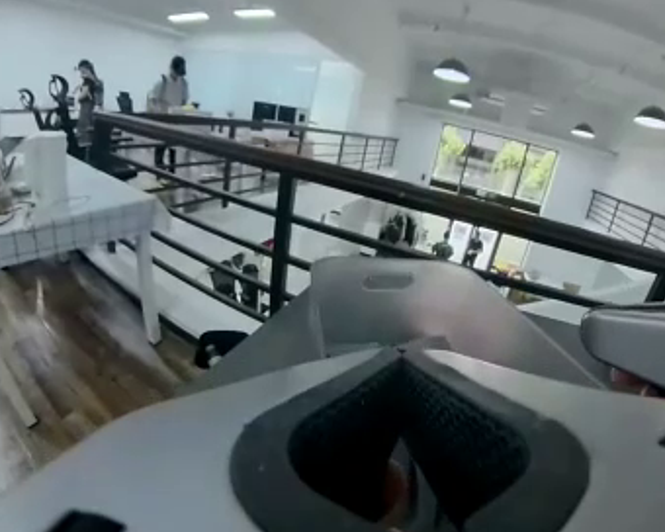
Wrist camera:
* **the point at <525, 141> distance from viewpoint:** 534 centimetres
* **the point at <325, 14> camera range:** 288 centimetres
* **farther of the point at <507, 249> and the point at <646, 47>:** the point at <507, 249>
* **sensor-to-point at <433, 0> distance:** 332 centimetres
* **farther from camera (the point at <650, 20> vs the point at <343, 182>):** the point at <650, 20>
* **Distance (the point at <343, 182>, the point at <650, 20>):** 490 centimetres
